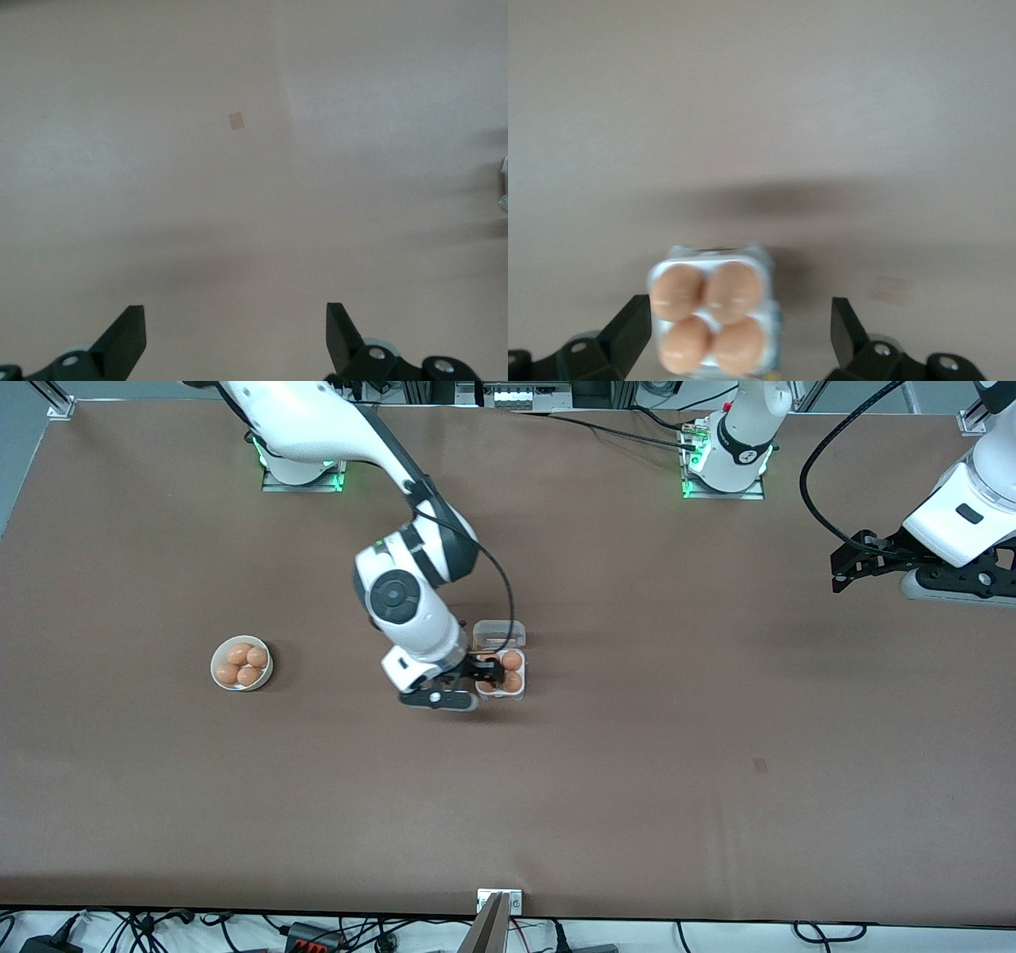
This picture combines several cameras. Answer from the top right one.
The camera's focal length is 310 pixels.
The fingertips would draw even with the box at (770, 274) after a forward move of 11 centimetres.
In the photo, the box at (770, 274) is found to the right of the gripper.
